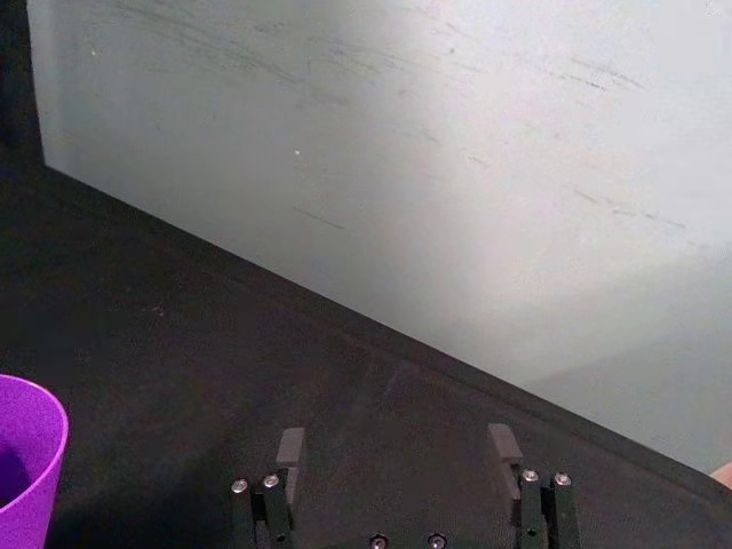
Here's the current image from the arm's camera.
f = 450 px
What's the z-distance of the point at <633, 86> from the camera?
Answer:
The camera is 21.3 in from the point at <633, 86>.
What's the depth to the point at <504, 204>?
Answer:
Close to 25.1 in.
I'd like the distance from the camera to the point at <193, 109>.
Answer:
It's about 29.1 in away.
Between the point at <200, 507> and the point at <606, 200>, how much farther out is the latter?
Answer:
About 14.2 in further away.
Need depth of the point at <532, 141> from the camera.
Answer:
I'd estimate 23.5 in.
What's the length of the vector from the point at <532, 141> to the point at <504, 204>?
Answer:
Straight line: 3.6 in.
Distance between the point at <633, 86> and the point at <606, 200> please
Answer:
Best guess: 5.5 in.
